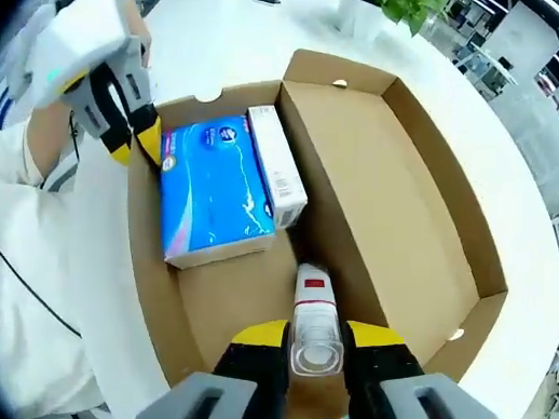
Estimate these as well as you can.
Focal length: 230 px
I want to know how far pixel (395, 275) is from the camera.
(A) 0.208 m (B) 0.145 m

B

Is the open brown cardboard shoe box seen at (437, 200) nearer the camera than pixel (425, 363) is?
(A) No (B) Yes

A

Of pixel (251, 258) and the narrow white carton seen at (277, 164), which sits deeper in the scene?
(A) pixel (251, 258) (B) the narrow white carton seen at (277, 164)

A

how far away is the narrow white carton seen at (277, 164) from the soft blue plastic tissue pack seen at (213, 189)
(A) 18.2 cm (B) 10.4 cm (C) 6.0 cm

C

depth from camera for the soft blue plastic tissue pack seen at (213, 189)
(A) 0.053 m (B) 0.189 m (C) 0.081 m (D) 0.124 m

B

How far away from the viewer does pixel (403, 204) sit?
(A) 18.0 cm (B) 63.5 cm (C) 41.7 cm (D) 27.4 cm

A

